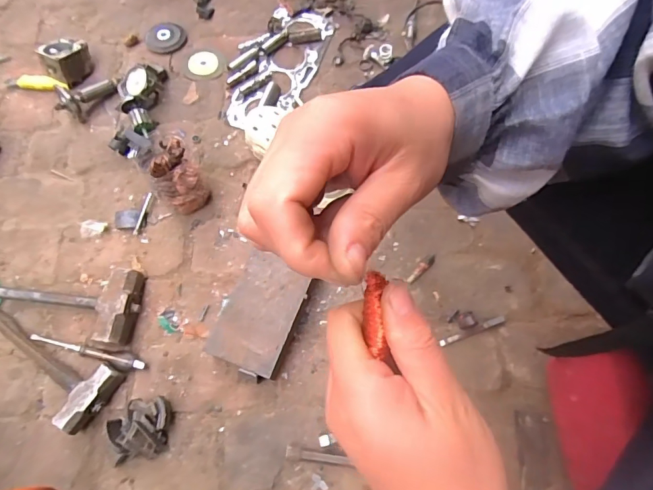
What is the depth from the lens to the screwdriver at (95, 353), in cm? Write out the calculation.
Edge pixels: (29, 338), (147, 366)
True size across the view ≈ 20.7 cm
Size in the image = √((147 - 29)² + (366 - 338)²) = 121 px
Focal length ≈ 420 px
Depth = focal length · true size / size in the image = 420 · 20.7 / 121 = 71.9 cm
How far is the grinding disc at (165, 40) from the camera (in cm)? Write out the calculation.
Edge pixels: (144, 38), (187, 38)
True size across the view ≈ 9.7 cm
Size in the image = 187 - 144 = 43 px
Depth = focal length · true size / size in the image = 420 · 9.7 / 43 = 94.7 cm
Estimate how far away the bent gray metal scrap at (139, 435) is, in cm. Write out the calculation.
Edge pixels: (106, 431), (173, 416)
True size across the view ≈ 10.7 cm
Size in the image = √((173 - 106)² + (431 - 416)²) = 69 px
Depth = focal length · true size / size in the image = 420 · 10.7 / 69 = 65.1 cm
